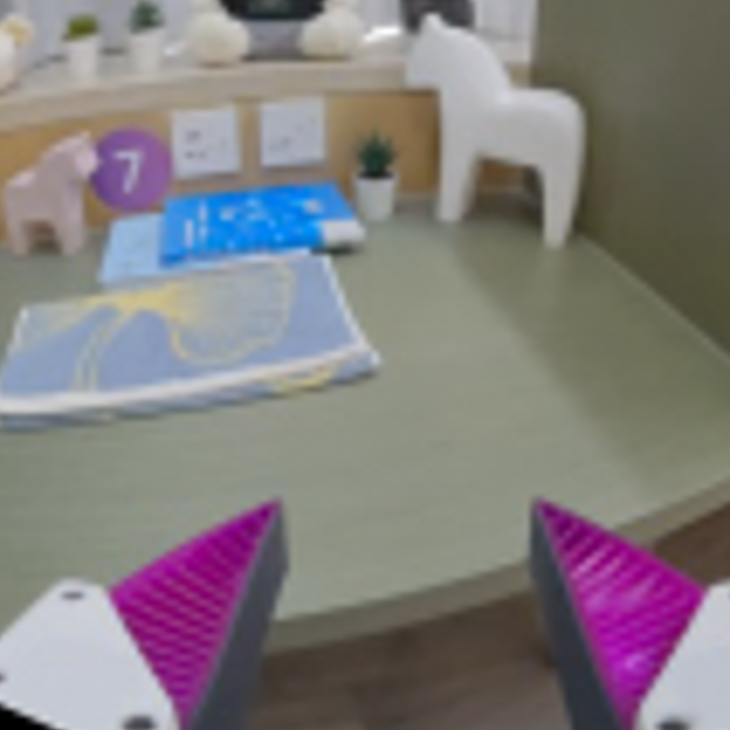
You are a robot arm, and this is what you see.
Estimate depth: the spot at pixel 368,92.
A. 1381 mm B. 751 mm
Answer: B. 751 mm
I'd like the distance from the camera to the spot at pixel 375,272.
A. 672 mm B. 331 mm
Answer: A. 672 mm
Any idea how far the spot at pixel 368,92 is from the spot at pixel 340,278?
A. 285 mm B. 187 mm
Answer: A. 285 mm
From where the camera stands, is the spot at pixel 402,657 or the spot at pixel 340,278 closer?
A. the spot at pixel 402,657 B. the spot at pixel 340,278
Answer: B. the spot at pixel 340,278
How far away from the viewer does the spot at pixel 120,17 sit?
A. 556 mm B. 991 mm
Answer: B. 991 mm
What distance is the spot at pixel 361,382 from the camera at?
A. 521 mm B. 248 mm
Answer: A. 521 mm
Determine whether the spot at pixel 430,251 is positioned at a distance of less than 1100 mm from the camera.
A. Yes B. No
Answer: A. Yes
